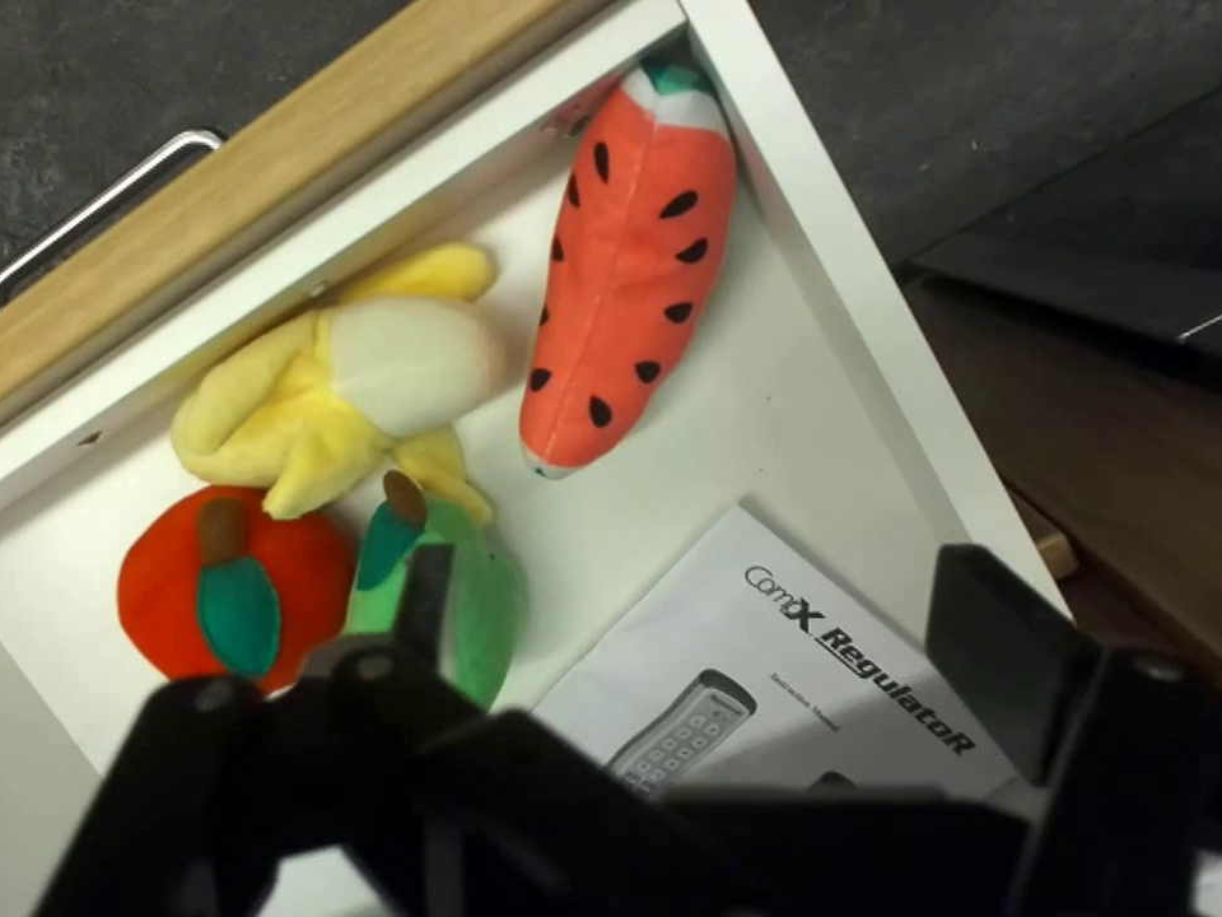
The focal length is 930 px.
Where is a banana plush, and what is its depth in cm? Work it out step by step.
Pixel: (345, 390)
Edges: (205, 377), (502, 384)
Apparent span = √((502 − 205)² + (384 − 377)²) = 297 px
Physical span ≈ 9.3 cm
Depth = focal length × physical span / apparent span = 930 × 9.3 / 297 = 29.1 cm
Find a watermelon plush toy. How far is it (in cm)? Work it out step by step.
Pixel: (639, 237)
Edges: (550, 254), (708, 297)
Apparent span = √((708 − 550)² + (297 − 254)²) = 164 px
Physical span ≈ 5.1 cm
Depth = focal length × physical span / apparent span = 930 × 5.1 / 164 = 28.9 cm
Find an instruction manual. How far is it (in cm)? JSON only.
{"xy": [746, 685], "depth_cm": 36.4}
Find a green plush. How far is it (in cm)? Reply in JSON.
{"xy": [486, 581], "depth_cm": 33.0}
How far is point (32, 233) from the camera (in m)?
1.146
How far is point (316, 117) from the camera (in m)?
0.207
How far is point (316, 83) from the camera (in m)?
0.204
